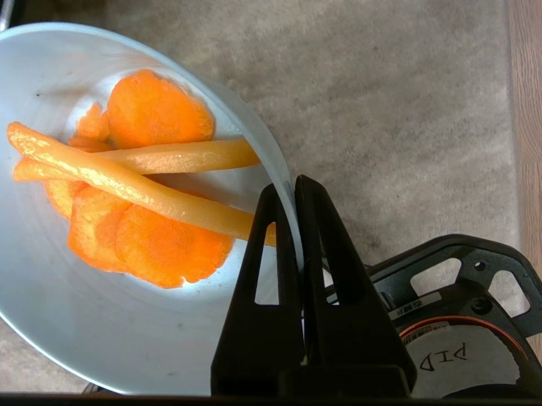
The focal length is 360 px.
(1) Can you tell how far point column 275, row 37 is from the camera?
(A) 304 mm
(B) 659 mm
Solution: B
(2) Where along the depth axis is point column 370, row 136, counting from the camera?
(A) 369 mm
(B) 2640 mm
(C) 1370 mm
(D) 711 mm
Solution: D
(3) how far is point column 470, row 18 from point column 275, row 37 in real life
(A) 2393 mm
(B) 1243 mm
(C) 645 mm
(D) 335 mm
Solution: D
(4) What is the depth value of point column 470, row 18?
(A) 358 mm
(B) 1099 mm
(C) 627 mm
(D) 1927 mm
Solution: C
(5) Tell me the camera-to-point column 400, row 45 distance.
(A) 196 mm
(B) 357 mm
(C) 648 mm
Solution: C
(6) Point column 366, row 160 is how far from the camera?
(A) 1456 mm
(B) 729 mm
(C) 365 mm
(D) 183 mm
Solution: B
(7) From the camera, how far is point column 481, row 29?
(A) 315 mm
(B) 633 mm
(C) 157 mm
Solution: B
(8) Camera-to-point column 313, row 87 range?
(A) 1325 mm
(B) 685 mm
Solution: B
